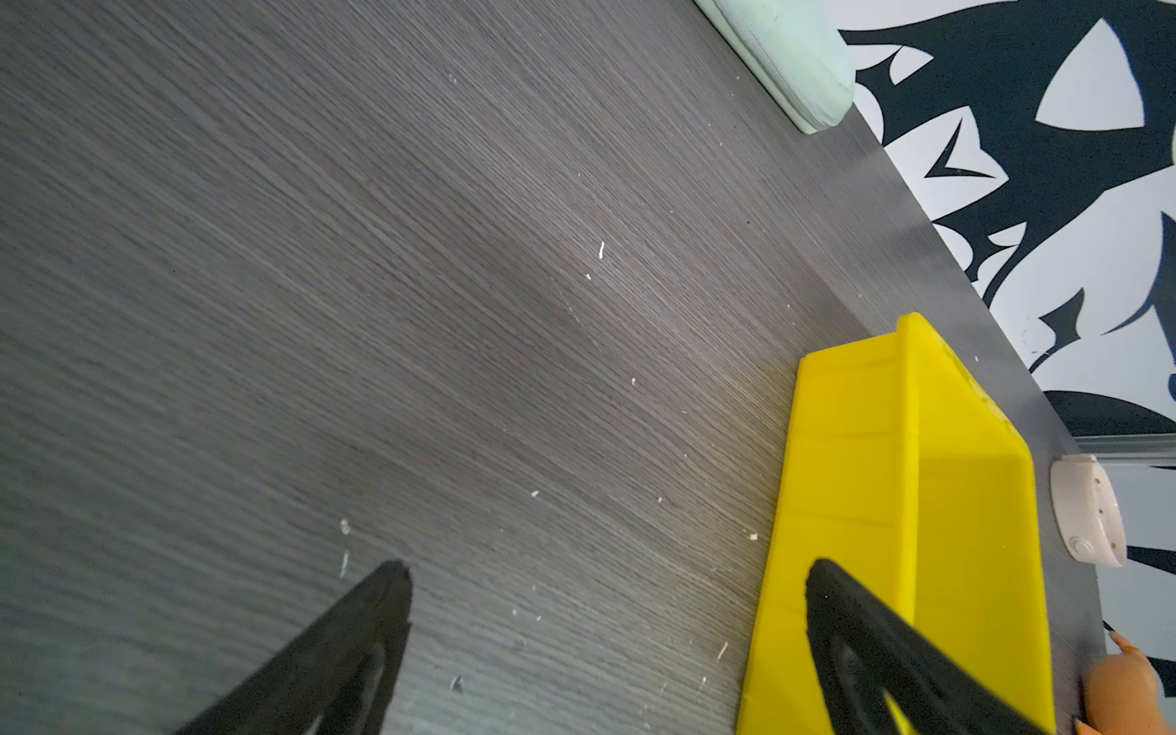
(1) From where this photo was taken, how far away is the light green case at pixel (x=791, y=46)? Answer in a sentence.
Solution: From the viewpoint of this photo, the light green case at pixel (x=791, y=46) is 314 mm away.
